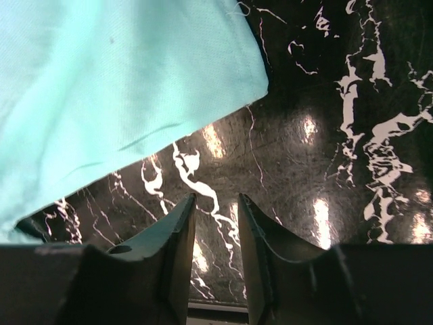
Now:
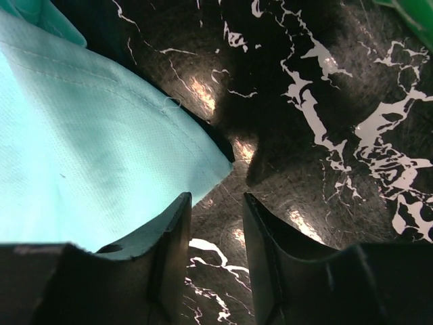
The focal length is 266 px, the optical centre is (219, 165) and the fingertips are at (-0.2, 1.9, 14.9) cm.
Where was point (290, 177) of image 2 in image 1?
[308, 150]
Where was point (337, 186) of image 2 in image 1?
[339, 168]
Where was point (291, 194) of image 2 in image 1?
[302, 165]
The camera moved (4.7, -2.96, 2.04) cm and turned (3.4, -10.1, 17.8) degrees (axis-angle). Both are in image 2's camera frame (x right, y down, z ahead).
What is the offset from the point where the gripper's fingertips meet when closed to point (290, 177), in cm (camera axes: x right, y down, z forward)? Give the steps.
In image 1: (308, 150)
Lens distortion: small
Corrected for the turn = (308, 150) rotated by (-3.4, 10.1, -17.8) degrees = (355, 129)
Disparity in x = 355 − 290 = 65 px
Pixels from centre = 355 − 219 = 136 px
Depth = (focal length × move right − pixels from centre × move ahead) ÷ disparity = (266 × 4.7 − 136 × 2.04) ÷ 65 = (1250.2 − 277.44) ÷ 65 = 972.76 ÷ 65 = 15.0 cm
Right of the camera = (x − centre x) × depth ÷ focal length = (290 − 219) × 15.0 ÷ 266 = 4.0 cm
Down from the camera = (y − centre y) × depth ÷ focal length = (177 − 165) × 15.0 ÷ 266 = 0.7 cm
Offset = (right, down, depth) − fingertips = (4.0, 0.7, 15.0) − (-0.2, 1.9, 14.9) = (4.2, -1.2, 0.1) cm
Would the fingertips close on that exact spot? maybe
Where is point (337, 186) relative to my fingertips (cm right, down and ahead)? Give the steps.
In image 1: (339, 168)
Lens distortion: small
Corrected for the turn = (339, 168) rotated by (-3.4, 10.1, -17.8) degrees = (397, 136)
Disparity in x = 397 − 337 = 60 px
Pixels from centre = 397 − 219 = 178 px
Depth = (focal length × move right − pixels from centre × move ahead) ÷ disparity = (266 × 4.7 − 178 × 2.04) ÷ 60 = (1250.2 − 363.12) ÷ 60 = 887.08 ÷ 60 = 14.8 cm
Right of the camera = (x − centre x) × depth ÷ focal length = (337 − 219) × 14.8 ÷ 266 = 6.6 cm
Down from the camera = (y − centre y) × depth ÷ focal length = (186 − 165) × 14.8 ÷ 266 = 1.2 cm
Offset = (right, down, depth) − fingertips = (6.6, 1.2, 14.8) − (-0.2, 1.9, 14.9) = (6.8, -0.7, -0.1) cm
Would the fingertips close on that exact spot? no
